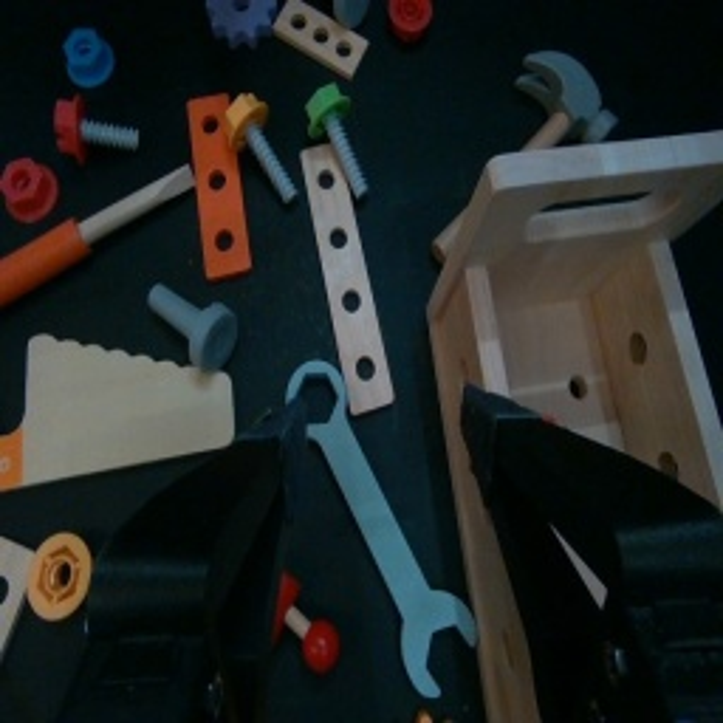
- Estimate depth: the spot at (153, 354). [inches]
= 10.5
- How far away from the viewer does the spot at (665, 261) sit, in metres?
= 0.233
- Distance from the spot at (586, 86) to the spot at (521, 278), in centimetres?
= 14.3
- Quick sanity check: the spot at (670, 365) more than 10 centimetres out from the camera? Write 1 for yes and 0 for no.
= 1
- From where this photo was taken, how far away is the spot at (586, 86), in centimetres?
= 31.0
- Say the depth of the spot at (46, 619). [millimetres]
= 228
